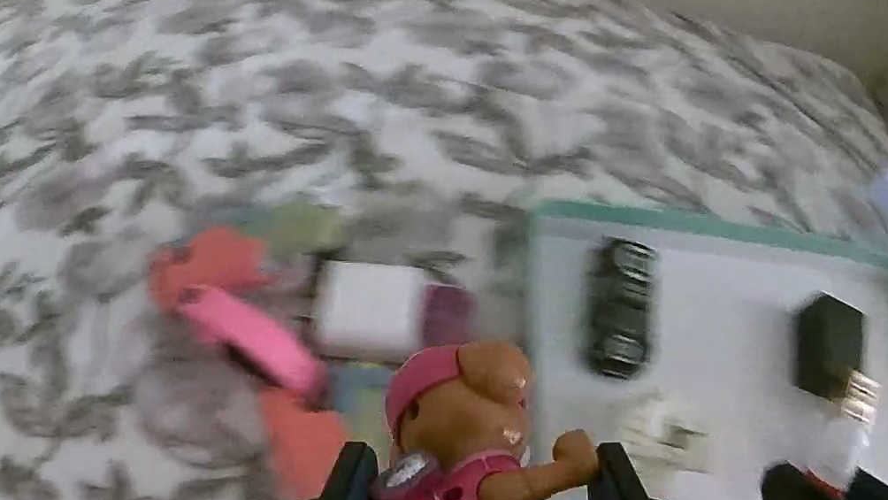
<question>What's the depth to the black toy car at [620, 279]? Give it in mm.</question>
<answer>252 mm</answer>
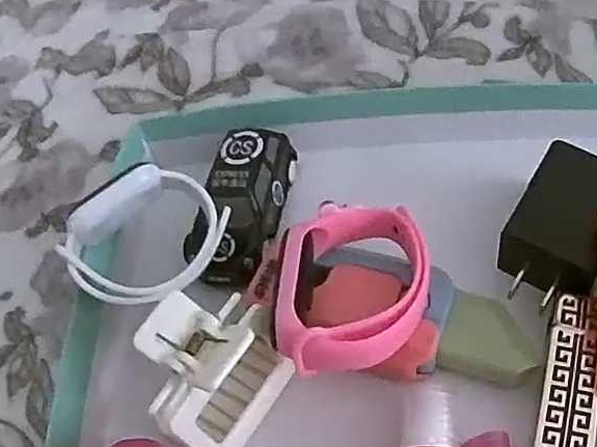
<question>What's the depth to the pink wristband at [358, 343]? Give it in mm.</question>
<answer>189 mm</answer>
